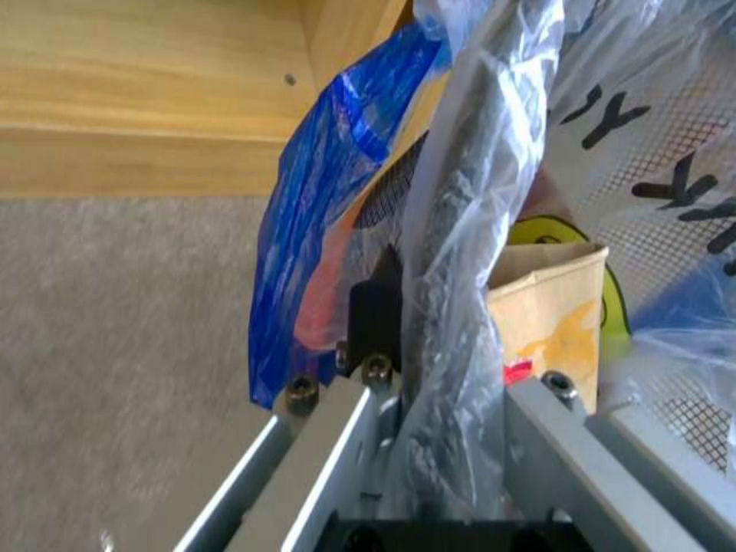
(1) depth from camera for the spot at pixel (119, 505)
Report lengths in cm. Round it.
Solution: 33 centimeters.
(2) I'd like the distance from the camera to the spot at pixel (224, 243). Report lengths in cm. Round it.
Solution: 44 centimeters.
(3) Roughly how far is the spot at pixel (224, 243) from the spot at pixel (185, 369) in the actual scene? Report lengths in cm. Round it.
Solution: 12 centimeters.
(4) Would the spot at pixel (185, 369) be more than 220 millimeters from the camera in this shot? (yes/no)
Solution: Yes.
